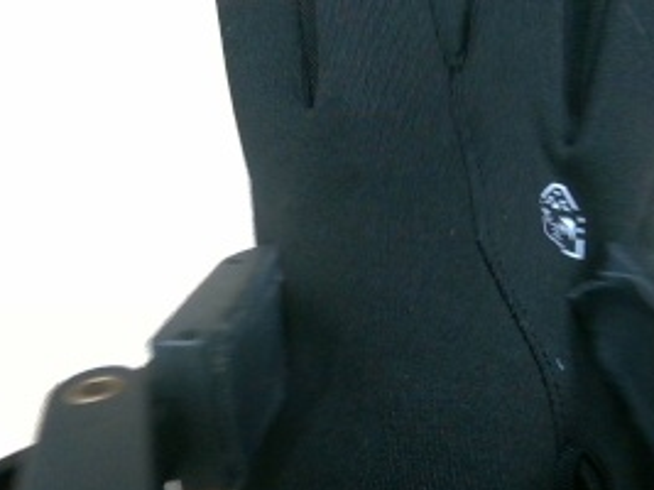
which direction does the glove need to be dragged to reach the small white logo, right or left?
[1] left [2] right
[2]
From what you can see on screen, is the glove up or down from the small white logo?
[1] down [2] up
[1]
